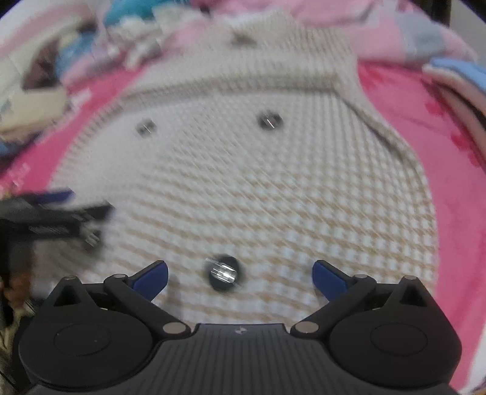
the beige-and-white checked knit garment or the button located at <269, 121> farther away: button
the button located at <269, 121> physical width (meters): 0.027
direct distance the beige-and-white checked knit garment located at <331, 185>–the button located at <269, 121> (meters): 0.110
